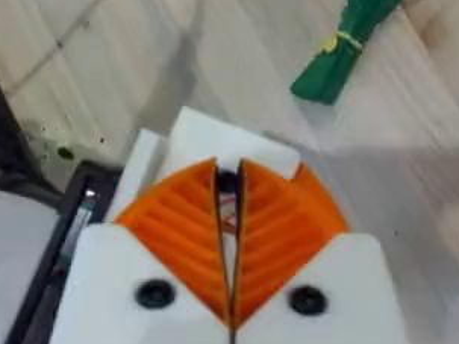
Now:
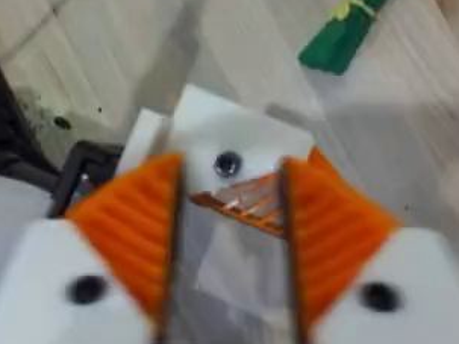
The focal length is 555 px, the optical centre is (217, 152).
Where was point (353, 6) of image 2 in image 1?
[340, 39]
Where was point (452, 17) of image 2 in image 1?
[433, 48]
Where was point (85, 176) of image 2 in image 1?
[90, 192]
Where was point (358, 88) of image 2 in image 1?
[346, 117]
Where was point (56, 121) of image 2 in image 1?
[60, 152]
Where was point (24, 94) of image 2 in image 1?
[30, 127]
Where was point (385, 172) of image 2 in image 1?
[374, 197]
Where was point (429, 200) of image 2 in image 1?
[417, 225]
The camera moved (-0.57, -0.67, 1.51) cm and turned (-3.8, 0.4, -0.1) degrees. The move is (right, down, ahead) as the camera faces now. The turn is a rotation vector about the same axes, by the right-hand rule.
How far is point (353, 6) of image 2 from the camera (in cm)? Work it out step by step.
In image 1: (340, 39)
Lens distortion: small
Corrected for the turn = (340, 39) rotated by (3.8, -0.4, 0.1) degrees = (338, 1)
Parallax in x = 338 − 353 = -15 px
Pixels from centre = 338 − 217 = 121 px
Depth = (focal length × move right − pixels from centre × move ahead) / parallax = (555 × (-0.57) − 121 × 1.51) / (-15) = (-316.35 − 182.71) / (-15) = -499.06 / (-15) = 33.3 cm
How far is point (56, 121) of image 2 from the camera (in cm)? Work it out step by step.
In image 1: (60, 152)
Lens distortion: small
Corrected for the turn = (60, 152) rotated by (3.8, -0.4, 0.1) degrees = (55, 115)
Parallax in y = 115 − 121 = -6 px, too small to triangulate
Estimated depth ≈ 41.2 cm
